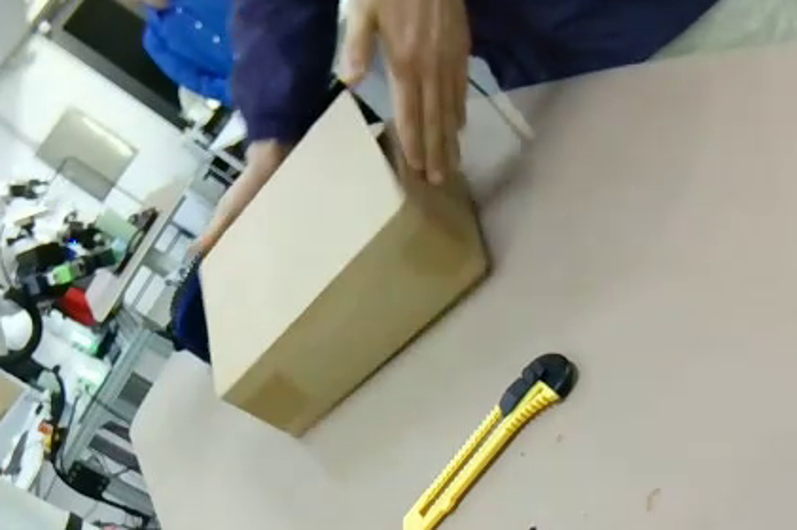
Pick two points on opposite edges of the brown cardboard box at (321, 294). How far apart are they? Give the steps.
True size: about 23.8 cm
Edges: (233, 402), (418, 176)
Apparent size = sqrt((418 - 233)^2 + (402 - 176)^2) = 292 px
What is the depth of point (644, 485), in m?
0.30
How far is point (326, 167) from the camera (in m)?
0.59
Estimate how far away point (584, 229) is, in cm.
44.5
